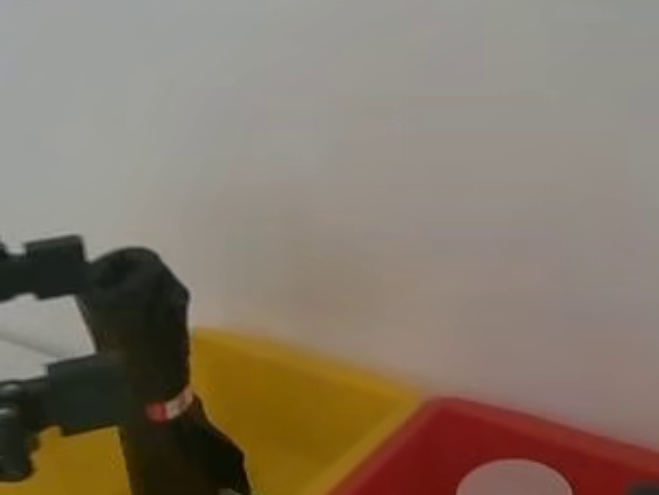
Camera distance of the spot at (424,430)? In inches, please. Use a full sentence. In this image, the depth of the spot at (424,430) is roughly 17.0 inches.
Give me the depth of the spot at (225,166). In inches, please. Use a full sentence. The spot at (225,166) has a depth from the camera of 20.5 inches.
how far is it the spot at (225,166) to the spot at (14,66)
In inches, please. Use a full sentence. A straight line from the spot at (225,166) to the spot at (14,66) would be 7.1 inches long.
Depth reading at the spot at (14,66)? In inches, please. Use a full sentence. The camera sees the spot at (14,66) at a depth of 23.6 inches.
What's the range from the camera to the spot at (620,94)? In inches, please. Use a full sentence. In this image, the depth of the spot at (620,94) is roughly 14.1 inches.
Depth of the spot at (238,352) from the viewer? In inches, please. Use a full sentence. The estimated depth of the spot at (238,352) from the camera is 21.0 inches.
